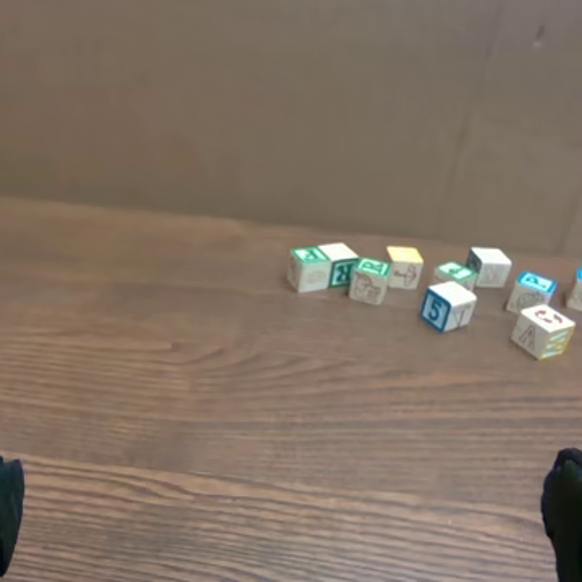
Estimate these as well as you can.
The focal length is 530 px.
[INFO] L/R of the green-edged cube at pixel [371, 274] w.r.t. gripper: Right
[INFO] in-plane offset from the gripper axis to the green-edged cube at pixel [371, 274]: 0.094 metres right, then 0.118 metres down
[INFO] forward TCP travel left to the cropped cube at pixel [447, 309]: 0.317 metres
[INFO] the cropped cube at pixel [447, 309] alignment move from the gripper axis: 0.152 metres right, then 0.133 metres down
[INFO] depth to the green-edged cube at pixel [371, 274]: 0.466 metres
